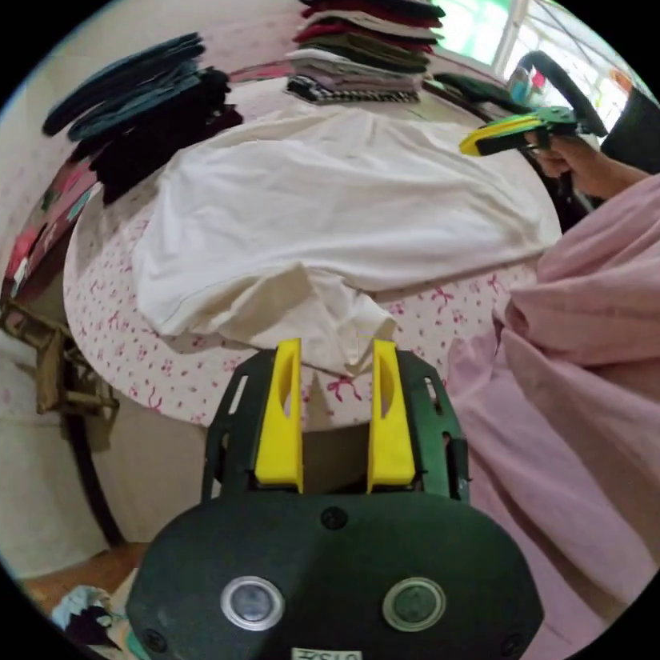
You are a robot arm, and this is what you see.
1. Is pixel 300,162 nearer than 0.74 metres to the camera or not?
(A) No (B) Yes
(B) Yes
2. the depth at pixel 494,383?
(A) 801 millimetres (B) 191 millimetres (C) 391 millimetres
(B) 191 millimetres
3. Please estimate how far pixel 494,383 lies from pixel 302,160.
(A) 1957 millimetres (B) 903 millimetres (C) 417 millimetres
(C) 417 millimetres
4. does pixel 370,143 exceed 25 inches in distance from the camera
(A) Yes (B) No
(B) No
